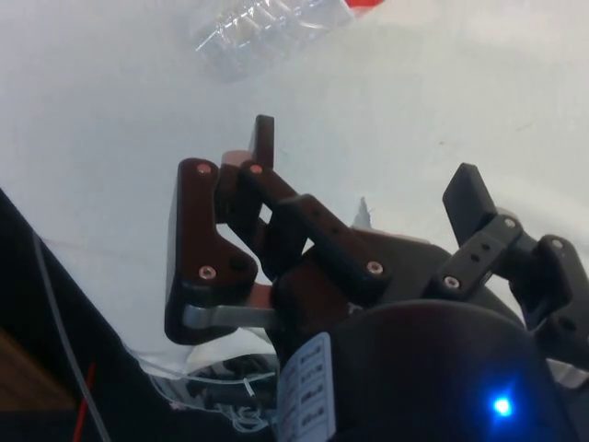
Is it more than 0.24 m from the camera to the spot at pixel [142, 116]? yep
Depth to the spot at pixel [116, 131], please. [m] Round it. around 0.52 m
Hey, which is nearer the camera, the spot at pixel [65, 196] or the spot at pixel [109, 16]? the spot at pixel [109, 16]
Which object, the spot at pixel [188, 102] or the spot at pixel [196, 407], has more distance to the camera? the spot at pixel [196, 407]
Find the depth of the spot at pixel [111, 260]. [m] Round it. around 0.67 m
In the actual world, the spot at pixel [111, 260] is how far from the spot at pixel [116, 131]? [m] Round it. around 0.20 m
